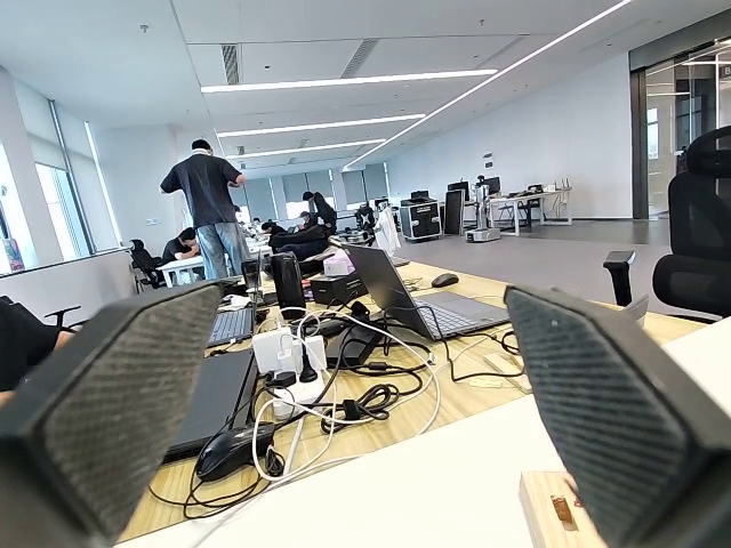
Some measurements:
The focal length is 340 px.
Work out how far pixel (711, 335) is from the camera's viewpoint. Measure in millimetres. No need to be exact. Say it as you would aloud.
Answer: six hundred twenty-three millimetres
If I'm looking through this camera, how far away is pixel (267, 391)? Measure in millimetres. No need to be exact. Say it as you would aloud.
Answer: six hundred fifty-five millimetres
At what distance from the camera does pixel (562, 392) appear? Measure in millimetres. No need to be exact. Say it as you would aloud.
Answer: seventy millimetres
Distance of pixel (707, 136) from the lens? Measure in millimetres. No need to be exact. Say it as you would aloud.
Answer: one thousand ninety-five millimetres
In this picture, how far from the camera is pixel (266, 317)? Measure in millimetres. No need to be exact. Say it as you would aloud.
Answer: one thousand two hundred thirty-five millimetres
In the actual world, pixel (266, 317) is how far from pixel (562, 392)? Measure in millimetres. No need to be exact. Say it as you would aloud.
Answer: one thousand two hundred thirty-two millimetres
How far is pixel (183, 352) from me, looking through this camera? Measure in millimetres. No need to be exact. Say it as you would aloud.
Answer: seventy-six millimetres
